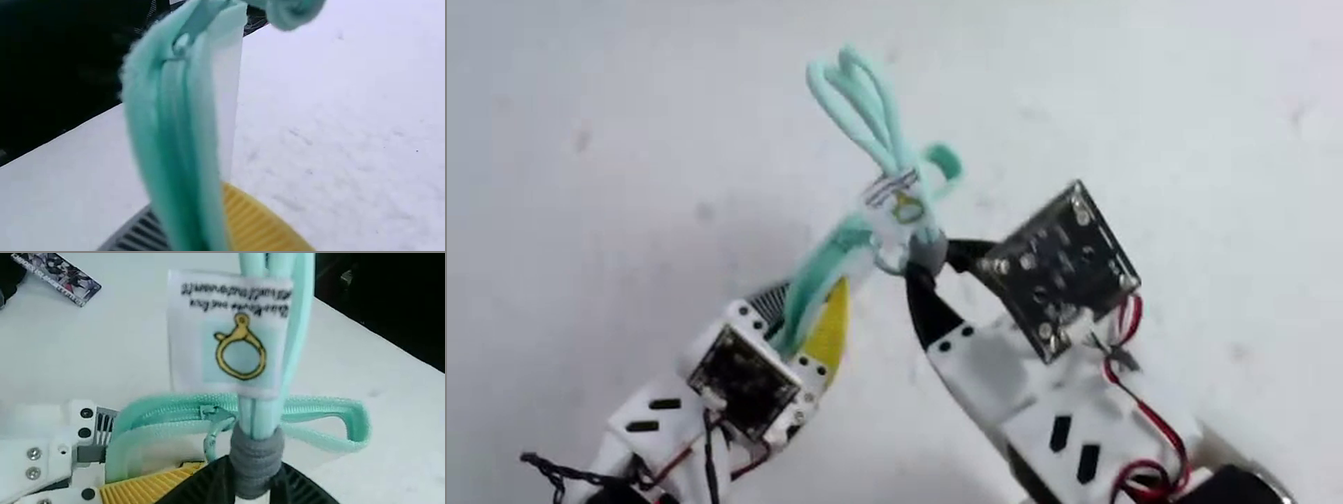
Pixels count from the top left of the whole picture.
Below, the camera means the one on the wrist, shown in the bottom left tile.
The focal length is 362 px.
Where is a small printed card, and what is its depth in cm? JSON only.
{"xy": [60, 270], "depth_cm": 46.4}
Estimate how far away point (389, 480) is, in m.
0.396
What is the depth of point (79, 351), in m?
0.424
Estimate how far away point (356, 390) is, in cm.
45.5
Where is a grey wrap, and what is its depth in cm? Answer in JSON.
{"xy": [255, 456], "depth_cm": 12.1}
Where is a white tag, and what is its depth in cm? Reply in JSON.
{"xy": [229, 335], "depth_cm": 9.3}
